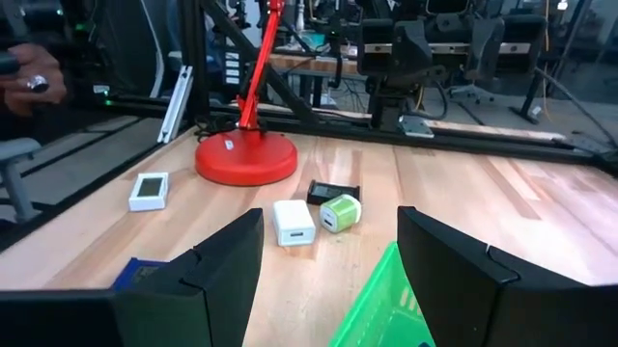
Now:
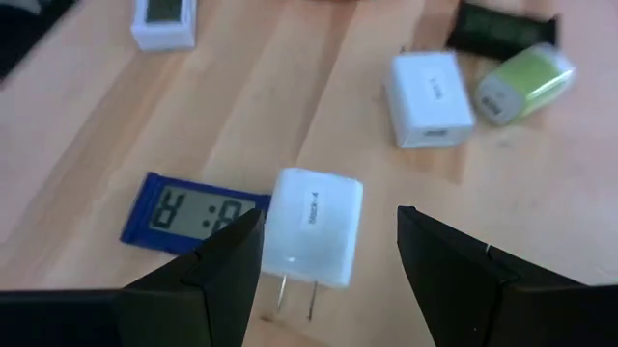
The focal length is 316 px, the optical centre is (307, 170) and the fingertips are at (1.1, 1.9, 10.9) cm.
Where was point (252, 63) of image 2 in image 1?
[198, 214]
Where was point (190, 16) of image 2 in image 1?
[164, 193]
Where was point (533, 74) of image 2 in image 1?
[340, 204]
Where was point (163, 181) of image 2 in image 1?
[140, 262]
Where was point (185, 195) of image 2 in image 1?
[153, 268]
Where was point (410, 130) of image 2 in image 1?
[282, 231]
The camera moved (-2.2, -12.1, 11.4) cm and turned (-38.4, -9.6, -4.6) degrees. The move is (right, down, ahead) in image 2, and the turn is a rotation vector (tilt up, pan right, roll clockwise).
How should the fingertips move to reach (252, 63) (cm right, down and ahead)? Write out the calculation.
Match in image 1: (198, 214)
Lens distortion: small
Without the rotation = (198, 214) rotated by (38.4, 9.6, 4.6) degrees = (250, -21)
Shift in y = -21 - 63 = -84 px
Pixels from centre = -21 - 170 = -191 px
Depth = (focal length * move down - pixels from centre * move ahead) / shift = (316 * (-12.1) - (-191) * 11.4) / (-84) = (-3823.6 - (-2177.4)) / (-84) = -1646.2 / (-84) = 19.6 cm
Right of the camera = (x - centre x) * depth / focal length = (252 - 307) * 19.6 / 316 = -3.4 cm
Down from the camera = (y - centre y) * depth / focal length = (63 - 170) * 19.6 / 316 = -6.6 cm
Offset = (right, down, depth) - fingertips = (-3.4, -6.6, 19.6) - (1.1, 1.9, 10.9) = (-4.5, -8.5, 8.7) cm
Would the fingertips close on that exact spot? no
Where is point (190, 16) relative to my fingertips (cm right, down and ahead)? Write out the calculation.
Match in image 1: (164, 193)
Lens distortion: small
Without the rotation = (164, 193) rotated by (38.4, 9.6, 4.6) degrees = (211, -51)
Shift in y = -51 - 16 = -67 px
Pixels from centre = -51 - 170 = -221 px
Depth = (focal length * move down - pixels from centre * move ahead) / shift = (316 * (-12.1) - (-221) * 11.4) / (-67) = (-3823.6 - (-2519.4)) / (-67) = -1304.2 / (-67) = 19.5 cm
Right of the camera = (x - centre x) * depth / focal length = (190 - 307) * 19.5 / 316 = -7.2 cm
Down from the camera = (y - centre y) * depth / focal length = (16 - 170) * 19.5 / 316 = -9.5 cm
Offset = (right, down, depth) - fingertips = (-7.2, -9.5, 19.5) - (1.1, 1.9, 10.9) = (-8.3, -11.4, 8.6) cm
Would the fingertips close on that exact spot? no
